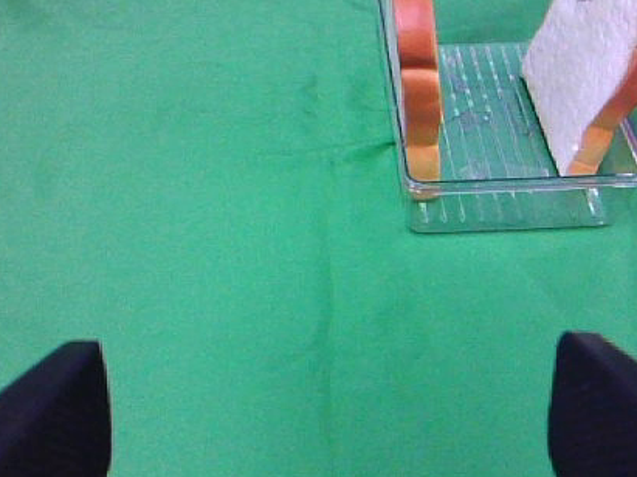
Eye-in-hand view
Is the toy bread slice at (597, 48) at a distance of less than 73 cm from the tips of the gripper fingers?
=> Yes.
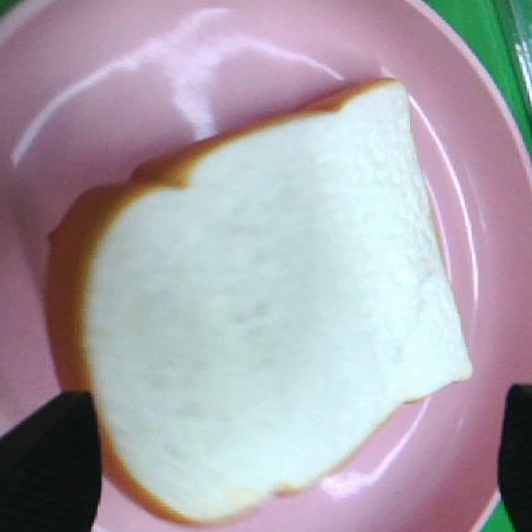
Is the plate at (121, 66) at a distance of less than 20 cm from the tips of the gripper fingers?
=> Yes.
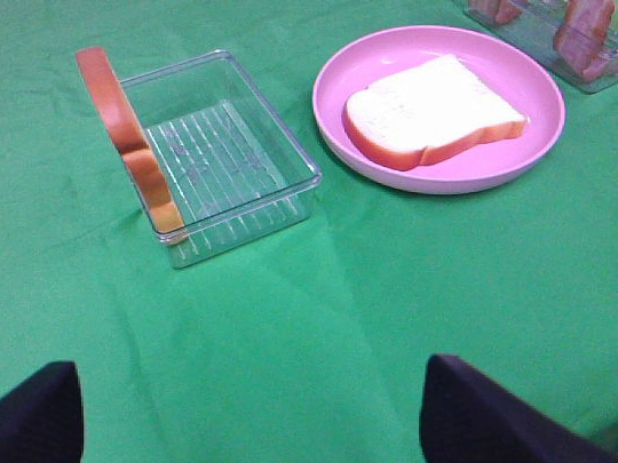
Is the bread slice at (430, 111) at a distance of less than 110 cm from the tips of the gripper fingers?
=> Yes.
